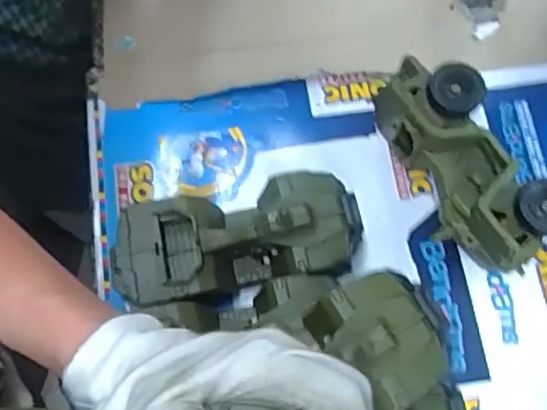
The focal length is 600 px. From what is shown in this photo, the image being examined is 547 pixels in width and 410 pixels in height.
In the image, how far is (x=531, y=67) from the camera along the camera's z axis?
557mm

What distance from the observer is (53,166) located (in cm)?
78.8

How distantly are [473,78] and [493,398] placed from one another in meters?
0.248

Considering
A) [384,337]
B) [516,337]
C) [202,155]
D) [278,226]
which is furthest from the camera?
[202,155]

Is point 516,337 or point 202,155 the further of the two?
point 202,155

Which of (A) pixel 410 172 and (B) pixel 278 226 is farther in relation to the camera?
(A) pixel 410 172

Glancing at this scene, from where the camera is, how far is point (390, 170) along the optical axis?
0.529 m

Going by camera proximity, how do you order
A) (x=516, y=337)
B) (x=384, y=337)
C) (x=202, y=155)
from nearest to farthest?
(x=384, y=337), (x=516, y=337), (x=202, y=155)

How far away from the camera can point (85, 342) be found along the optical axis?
282mm

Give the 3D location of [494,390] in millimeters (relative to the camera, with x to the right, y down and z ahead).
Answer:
(173, 145, 470)

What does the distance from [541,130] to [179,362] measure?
1.362 feet

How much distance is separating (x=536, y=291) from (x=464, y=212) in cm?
10.0

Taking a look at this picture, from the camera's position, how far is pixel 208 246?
452 mm

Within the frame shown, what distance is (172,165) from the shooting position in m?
0.539

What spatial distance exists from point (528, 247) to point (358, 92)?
20.9cm

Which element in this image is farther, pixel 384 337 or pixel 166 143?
pixel 166 143

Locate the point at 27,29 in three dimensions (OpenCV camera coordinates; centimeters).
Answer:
(-22.3, -16.0, 54.5)

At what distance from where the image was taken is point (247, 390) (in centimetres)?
25.1

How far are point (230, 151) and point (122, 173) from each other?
0.322 feet

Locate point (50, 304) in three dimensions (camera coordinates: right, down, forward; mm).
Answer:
(-110, 49, 296)

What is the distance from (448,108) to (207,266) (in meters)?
0.225

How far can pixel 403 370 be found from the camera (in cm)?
35.2

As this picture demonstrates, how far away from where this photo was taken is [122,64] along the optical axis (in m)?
0.589
